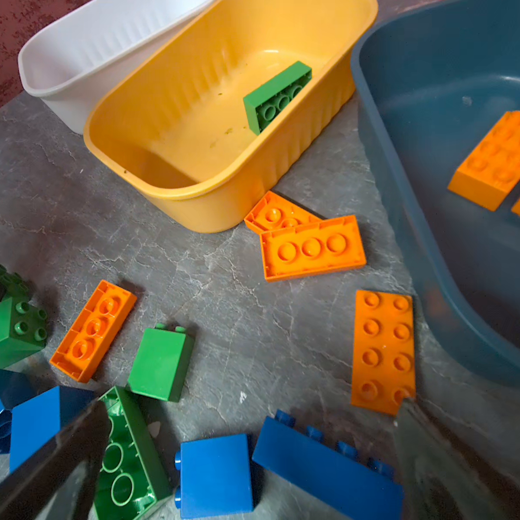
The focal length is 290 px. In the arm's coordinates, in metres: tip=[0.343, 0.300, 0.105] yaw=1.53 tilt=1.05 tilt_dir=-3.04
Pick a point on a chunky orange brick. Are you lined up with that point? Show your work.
Chunky orange brick: pixel (495, 165)
Where the gripper would land if lowered vertically: (272, 430)
Error right in the image ≈ 0.154 m
Error up in the image ≈ 0.137 m
Image right, in the arm's axes = (cos(yaw), sin(yaw)) = (cos(1.53), sin(1.53)) = (0.041, 0.999)
Image up, in the arm's axes = (-sin(yaw), cos(yaw)) = (-0.999, 0.041)
Move = error right * image right + error up * image up = 0.154 * (0.041, 0.999) + 0.137 * (-0.999, 0.041) = (-0.131, 0.159) m
Goal = tip + move = (0.343, 0.300) + (-0.131, 0.159) = (0.212, 0.459) m
Distance to move = sqrt((-0.131)^2 + 0.159^2) = 0.206 m
Lined up (within 0.02 m)? 0.206 >= 0.02, so no
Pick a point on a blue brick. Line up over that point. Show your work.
Blue brick: pixel (362, 493)
Where the gripper would land if lowered vertically: (272, 430)
Error right in the image ≈ 0.037 m
Error up in the image ≈ -0.023 m
Image right, in the arm's axes = (cos(yaw), sin(yaw)) = (cos(1.53), sin(1.53)) = (0.041, 0.999)
Image up, in the arm's axes = (-sin(yaw), cos(yaw)) = (-0.999, 0.041)
Move = error right * image right + error up * image up = 0.037 * (0.041, 0.999) + (-0.023) * (-0.999, 0.041) = (0.024, 0.036) m
Goal = tip + move = (0.343, 0.300) + (0.024, 0.036) = (0.367, 0.336) m
Distance to move = sqrt(0.024^2 + 0.036^2) = 0.043 m
Lined up before moving (within 0.02 m)? 0.043 >= 0.02, so no
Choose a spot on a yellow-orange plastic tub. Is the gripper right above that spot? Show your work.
Yellow-orange plastic tub: pixel (169, 132)
Where the gripper would land if lowered vertically: (272, 430)
Error right in the image ≈ -0.098 m
Error up in the image ≈ 0.258 m
Image right, in the arm's axes = (cos(yaw), sin(yaw)) = (cos(1.53), sin(1.53)) = (0.041, 0.999)
Image up, in the arm's axes = (-sin(yaw), cos(yaw)) = (-0.999, 0.041)
Move = error right * image right + error up * image up = -0.098 * (0.041, 0.999) + 0.258 * (-0.999, 0.041) = (-0.262, -0.087) m
Goal = tip + move = (0.343, 0.300) + (-0.262, -0.087) = (0.081, 0.213) m
Distance to move = sqrt((-0.262)^2 + (-0.087)^2) = 0.276 m
Lined up (within 0.02 m)? 0.276 >= 0.02, so no
